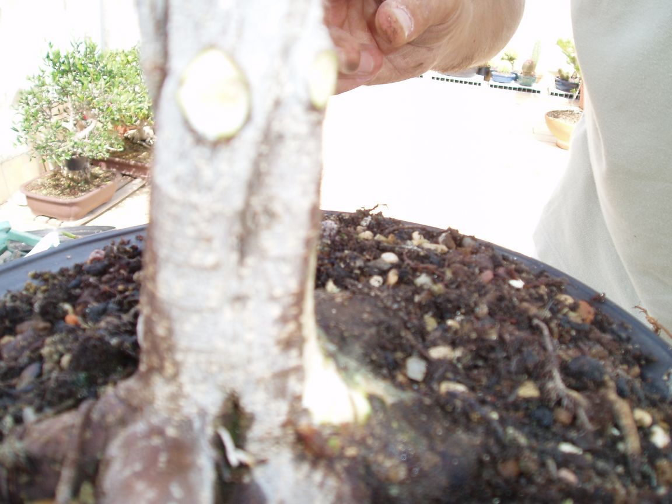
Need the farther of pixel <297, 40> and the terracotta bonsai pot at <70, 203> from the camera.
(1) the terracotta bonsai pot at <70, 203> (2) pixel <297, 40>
1
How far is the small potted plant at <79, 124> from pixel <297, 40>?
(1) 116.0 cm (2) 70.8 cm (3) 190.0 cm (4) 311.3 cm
3
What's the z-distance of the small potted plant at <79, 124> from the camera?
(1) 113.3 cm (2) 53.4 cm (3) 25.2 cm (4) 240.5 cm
4
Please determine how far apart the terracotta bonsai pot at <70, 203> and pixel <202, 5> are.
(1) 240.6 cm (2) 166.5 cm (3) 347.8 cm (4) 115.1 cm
2
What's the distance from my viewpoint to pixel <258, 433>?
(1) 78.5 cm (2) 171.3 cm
1
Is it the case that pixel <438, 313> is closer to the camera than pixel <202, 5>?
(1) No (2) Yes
1
